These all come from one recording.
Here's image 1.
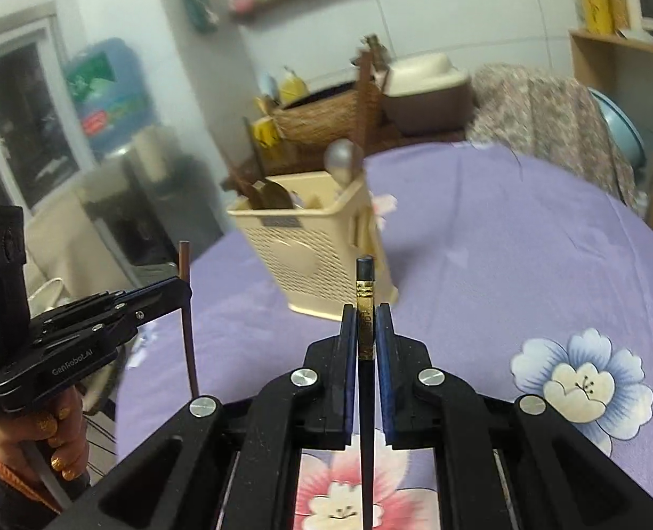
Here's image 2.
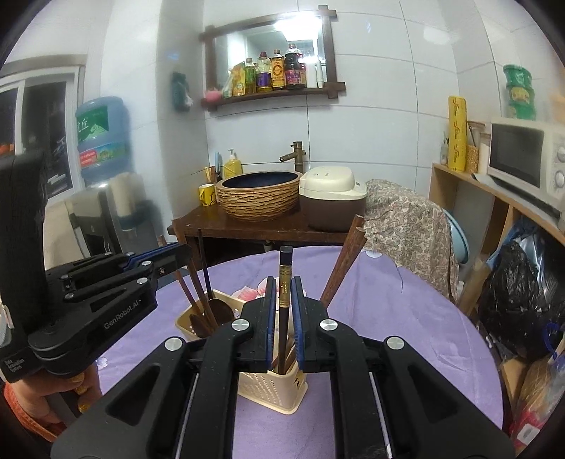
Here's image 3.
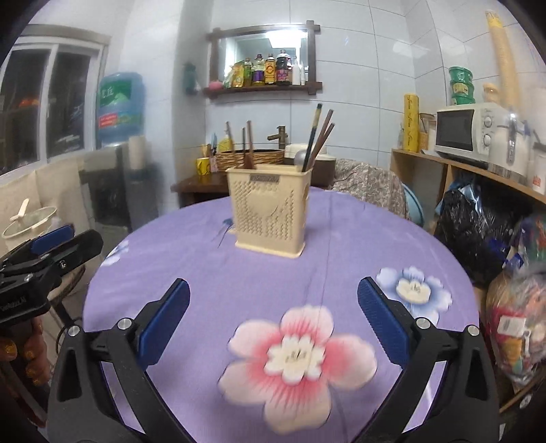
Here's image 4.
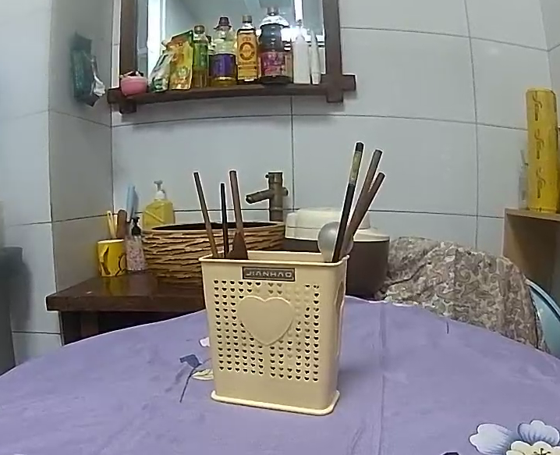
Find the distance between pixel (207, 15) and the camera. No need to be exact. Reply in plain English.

Pixel (207, 15) lies at roughly 149cm from the camera.

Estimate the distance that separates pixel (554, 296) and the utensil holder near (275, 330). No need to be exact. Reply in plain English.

Pixel (554, 296) and the utensil holder near (275, 330) sit about 132cm from each other.

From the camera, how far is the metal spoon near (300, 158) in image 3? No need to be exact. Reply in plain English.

The metal spoon near (300, 158) in image 3 has a depth from the camera of 35cm.

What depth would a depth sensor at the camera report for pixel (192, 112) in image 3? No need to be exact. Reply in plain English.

Pixel (192, 112) in image 3 lies at roughly 111cm from the camera.

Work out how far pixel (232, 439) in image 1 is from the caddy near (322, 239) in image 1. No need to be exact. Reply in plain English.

A straight line from pixel (232, 439) in image 1 to the caddy near (322, 239) in image 1 would be 23cm long.

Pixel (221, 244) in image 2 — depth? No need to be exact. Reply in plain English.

Pixel (221, 244) in image 2 is at a depth of 114cm.

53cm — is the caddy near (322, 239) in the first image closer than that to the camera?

yep

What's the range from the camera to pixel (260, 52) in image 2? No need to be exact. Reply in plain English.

Relative to the camera, pixel (260, 52) in image 2 sits at a depth of 89cm.

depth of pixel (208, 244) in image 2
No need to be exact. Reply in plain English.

Measured from the camera, pixel (208, 244) in image 2 is 102cm away.

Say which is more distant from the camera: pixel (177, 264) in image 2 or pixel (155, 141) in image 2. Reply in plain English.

Comparing pixel (177, 264) in image 2 with pixel (155, 141) in image 2, the object at greater depth is pixel (155, 141) in image 2.

